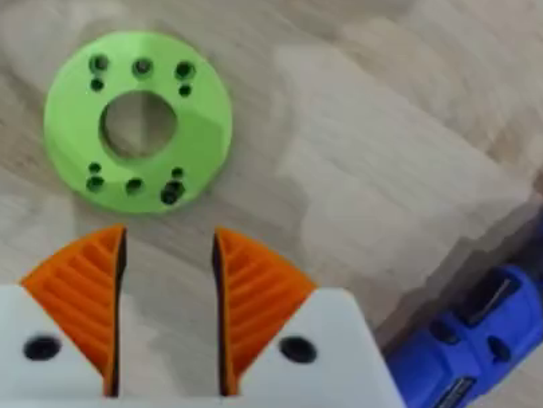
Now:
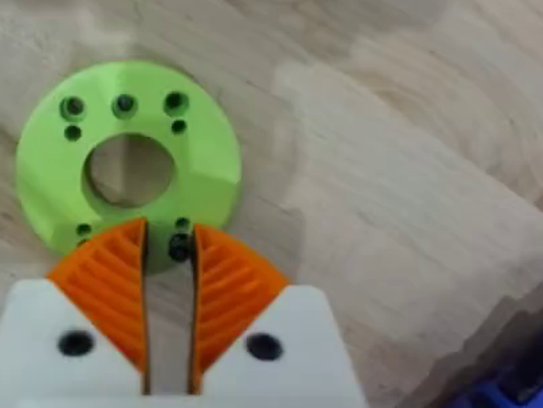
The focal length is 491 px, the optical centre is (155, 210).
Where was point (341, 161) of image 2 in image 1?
[317, 114]
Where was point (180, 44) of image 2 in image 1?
[179, 10]
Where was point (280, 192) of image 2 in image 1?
[265, 140]
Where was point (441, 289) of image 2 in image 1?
[406, 230]
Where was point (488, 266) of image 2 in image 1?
[447, 210]
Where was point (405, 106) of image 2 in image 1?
[372, 66]
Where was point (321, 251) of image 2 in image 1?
[300, 194]
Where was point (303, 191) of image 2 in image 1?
[285, 140]
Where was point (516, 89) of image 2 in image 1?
[468, 51]
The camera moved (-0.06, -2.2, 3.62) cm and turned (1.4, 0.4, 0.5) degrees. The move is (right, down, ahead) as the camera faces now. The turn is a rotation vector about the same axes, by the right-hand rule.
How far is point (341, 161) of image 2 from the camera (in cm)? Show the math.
Match in image 1: (317, 114)
Lens distortion: small
With the camera's turn undone = (317, 114) rotated by (-1.4, -0.4, -0.5) degrees = (312, 125)
Disparity in y = 125 - 161 = -36 px
Pixels from centre = 125 - 210 = -85 px
Depth = (focal length * move down - pixels from centre * move ahead) / disparity = (491 * (-2.2) - (-85) * 3.62) / (-36) = (-1080.2 - (-307.7)) / (-36) = -772.5 / (-36) = 21.5 cm
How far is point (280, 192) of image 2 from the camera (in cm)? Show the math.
Match in image 1: (265, 140)
Lens distortion: small
With the camera's turn undone = (265, 140) rotated by (-1.4, -0.4, -0.5) degrees = (261, 151)
Disparity in y = 151 - 192 = -41 px
Pixels from centre = 151 - 210 = -59 px
Depth = (focal length * move down - pixels from centre * move ahead) / disparity = (491 * (-2.2) - (-59) * 3.62) / (-41) = (-1080.2 - (-213.58)) / (-41) = -866.62 / (-41) = 21.1 cm
